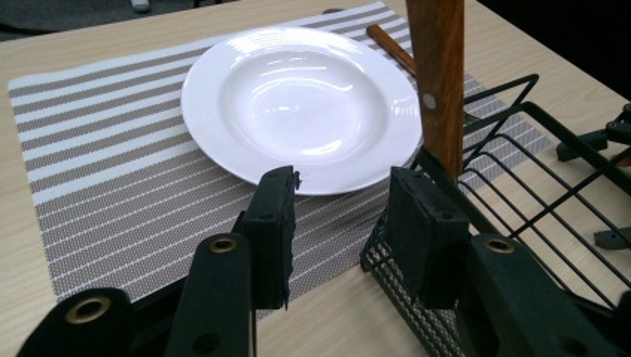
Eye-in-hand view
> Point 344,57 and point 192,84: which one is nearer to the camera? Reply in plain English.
Point 192,84, by the look of it.
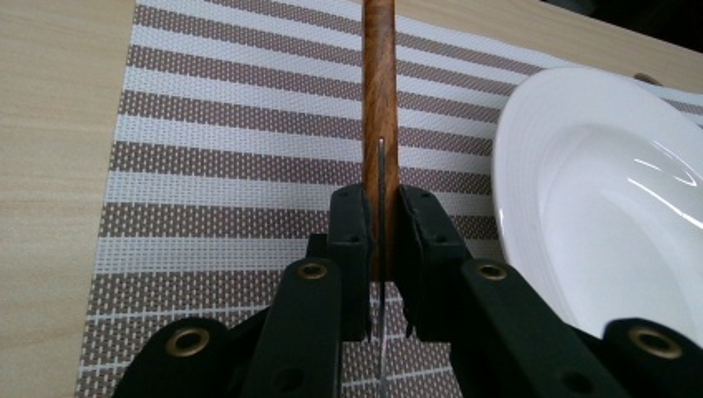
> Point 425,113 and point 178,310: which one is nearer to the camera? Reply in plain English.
Point 178,310, by the look of it.
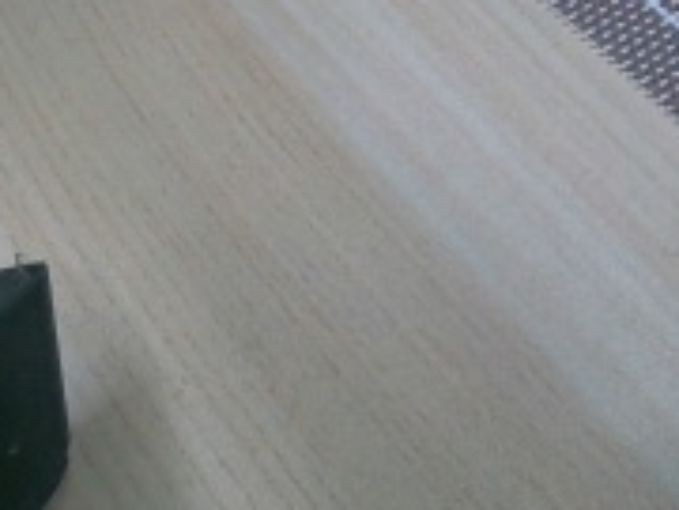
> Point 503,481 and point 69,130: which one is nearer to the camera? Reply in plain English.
Point 503,481, by the look of it.
